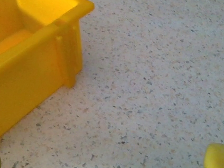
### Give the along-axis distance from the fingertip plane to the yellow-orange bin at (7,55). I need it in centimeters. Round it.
5

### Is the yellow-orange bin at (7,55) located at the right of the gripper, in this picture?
no

